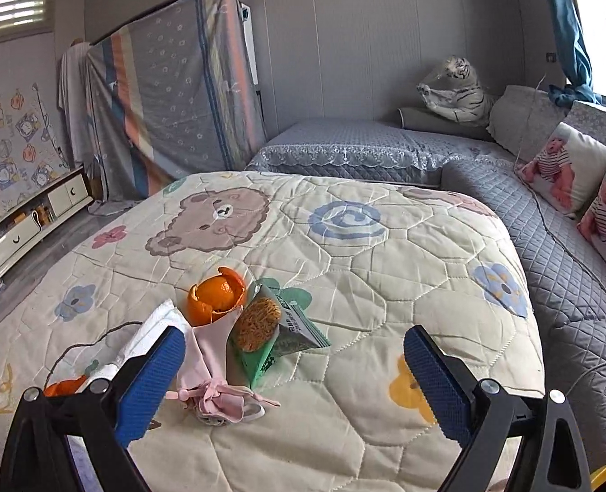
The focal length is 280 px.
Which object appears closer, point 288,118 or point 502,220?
point 502,220

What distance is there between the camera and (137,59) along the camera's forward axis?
1.534 m

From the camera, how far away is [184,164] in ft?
6.521

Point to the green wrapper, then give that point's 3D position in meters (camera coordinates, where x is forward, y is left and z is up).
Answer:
(277, 334), at (0.195, 0.018, -0.065)

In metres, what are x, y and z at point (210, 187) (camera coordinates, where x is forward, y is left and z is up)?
(0.576, 0.202, 0.130)

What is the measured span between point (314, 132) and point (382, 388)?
1647 millimetres

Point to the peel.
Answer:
[217,301]

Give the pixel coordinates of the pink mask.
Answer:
[215,361]

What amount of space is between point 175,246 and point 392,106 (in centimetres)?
213.0

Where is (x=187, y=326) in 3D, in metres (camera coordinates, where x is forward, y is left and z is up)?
(0.224, 0.102, -0.071)

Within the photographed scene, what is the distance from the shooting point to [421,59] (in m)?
1.670

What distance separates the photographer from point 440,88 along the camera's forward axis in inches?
61.94

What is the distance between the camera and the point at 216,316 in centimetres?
25.4

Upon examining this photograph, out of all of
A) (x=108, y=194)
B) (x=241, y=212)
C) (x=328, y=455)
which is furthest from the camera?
(x=108, y=194)

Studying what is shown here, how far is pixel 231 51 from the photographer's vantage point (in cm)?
149.5

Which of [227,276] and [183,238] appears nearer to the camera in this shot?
[227,276]

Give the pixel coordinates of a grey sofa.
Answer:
(567, 281)

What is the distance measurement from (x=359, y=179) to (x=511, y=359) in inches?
48.79

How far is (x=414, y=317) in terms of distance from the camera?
23.5 centimetres

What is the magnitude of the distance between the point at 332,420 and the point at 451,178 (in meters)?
1.153

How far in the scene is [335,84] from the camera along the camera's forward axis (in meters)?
1.951
